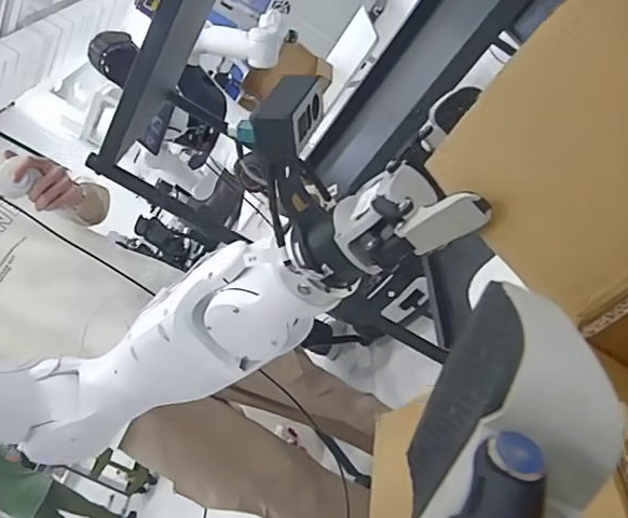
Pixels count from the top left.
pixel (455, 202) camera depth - 30.8 centimetres
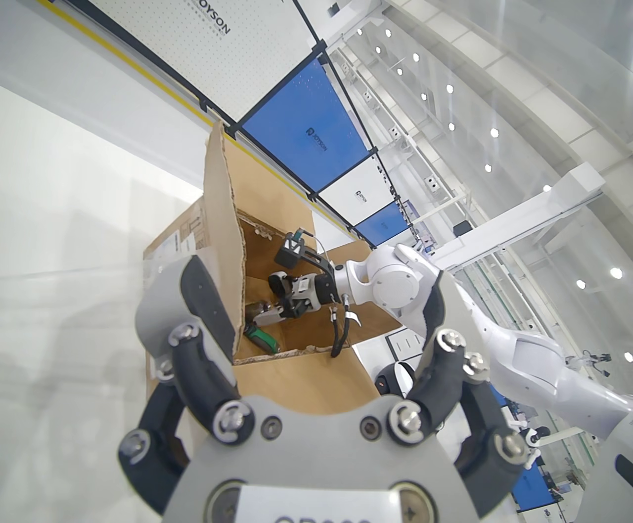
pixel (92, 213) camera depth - 34.5 centimetres
